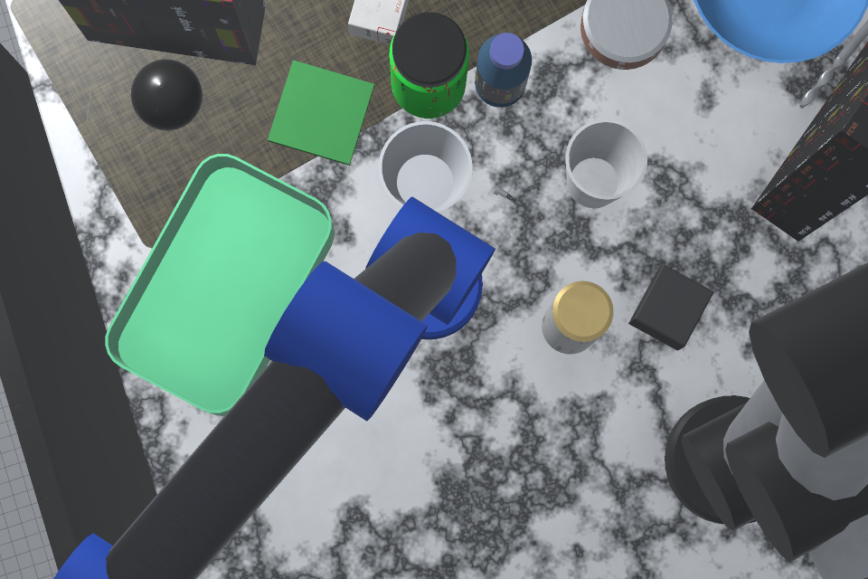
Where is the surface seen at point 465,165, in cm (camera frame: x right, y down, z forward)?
(2.9, -11.4, 150.8)

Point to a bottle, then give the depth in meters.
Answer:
(503, 70), 1.477 meters

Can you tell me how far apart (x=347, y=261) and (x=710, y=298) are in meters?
0.34

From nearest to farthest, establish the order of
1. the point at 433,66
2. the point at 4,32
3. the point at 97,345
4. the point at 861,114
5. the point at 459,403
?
the point at 861,114, the point at 433,66, the point at 459,403, the point at 97,345, the point at 4,32

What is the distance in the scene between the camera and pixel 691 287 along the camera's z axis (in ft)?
4.96

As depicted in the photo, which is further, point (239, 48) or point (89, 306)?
point (89, 306)

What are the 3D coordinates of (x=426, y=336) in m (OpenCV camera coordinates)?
(-0.007, 0.043, 1.516)

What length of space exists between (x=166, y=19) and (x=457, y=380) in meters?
0.42

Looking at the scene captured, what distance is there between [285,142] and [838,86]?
52.8 cm

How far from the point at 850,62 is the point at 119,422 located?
0.84m

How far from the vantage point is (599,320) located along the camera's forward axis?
1417 mm

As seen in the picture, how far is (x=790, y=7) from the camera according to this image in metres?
1.59

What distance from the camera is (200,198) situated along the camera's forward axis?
5.108 ft

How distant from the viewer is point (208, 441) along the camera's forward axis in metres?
1.11

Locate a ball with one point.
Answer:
(166, 94)

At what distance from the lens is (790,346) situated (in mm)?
939

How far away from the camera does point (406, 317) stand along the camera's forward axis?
1091mm

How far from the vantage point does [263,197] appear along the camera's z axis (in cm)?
155.8

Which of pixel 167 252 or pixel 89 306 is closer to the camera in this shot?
pixel 167 252
